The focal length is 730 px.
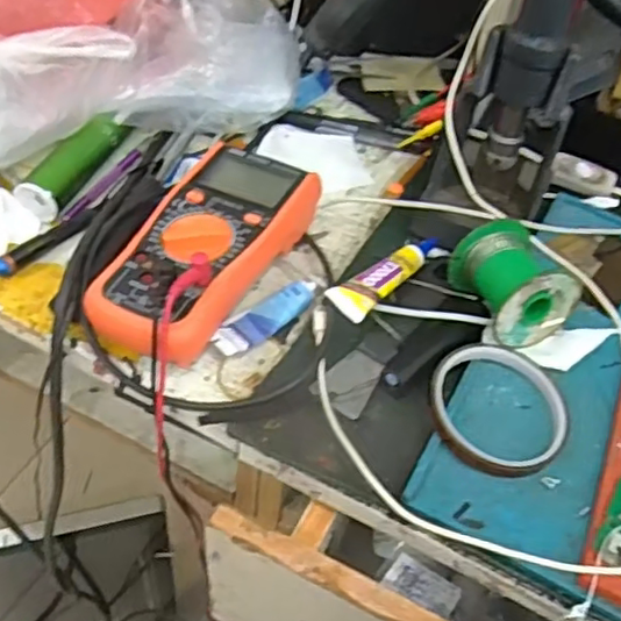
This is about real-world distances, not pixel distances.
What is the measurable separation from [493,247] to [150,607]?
876 mm

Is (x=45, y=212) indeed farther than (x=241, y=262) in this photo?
Yes

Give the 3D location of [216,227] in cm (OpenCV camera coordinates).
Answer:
(-6.3, -5.6, 49.5)

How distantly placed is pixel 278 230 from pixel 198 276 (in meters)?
0.083

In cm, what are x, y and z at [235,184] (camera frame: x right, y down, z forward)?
(-5.3, -9.0, 52.3)

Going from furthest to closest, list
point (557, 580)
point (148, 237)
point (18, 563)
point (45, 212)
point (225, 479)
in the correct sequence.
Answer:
point (18, 563) > point (225, 479) > point (45, 212) > point (148, 237) > point (557, 580)

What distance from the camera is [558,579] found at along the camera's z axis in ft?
1.295

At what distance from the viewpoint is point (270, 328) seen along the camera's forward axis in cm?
49.4

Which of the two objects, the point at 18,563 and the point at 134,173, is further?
the point at 18,563

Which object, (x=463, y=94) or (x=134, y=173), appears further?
(x=134, y=173)

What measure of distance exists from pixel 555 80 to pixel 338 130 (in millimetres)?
209

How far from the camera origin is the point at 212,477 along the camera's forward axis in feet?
1.957

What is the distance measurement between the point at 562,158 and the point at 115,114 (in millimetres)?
376

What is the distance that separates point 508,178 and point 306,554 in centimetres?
32.7

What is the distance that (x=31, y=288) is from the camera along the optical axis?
508 millimetres

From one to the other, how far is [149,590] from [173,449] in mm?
617

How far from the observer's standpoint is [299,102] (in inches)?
26.43

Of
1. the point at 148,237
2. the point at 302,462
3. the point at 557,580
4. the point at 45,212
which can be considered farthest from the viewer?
the point at 45,212

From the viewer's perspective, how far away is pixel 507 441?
17.79 inches

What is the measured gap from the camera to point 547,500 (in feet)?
1.396

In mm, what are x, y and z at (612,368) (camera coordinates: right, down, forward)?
(203, 39, 490)

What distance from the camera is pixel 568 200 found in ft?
1.980

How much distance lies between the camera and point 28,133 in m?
0.523
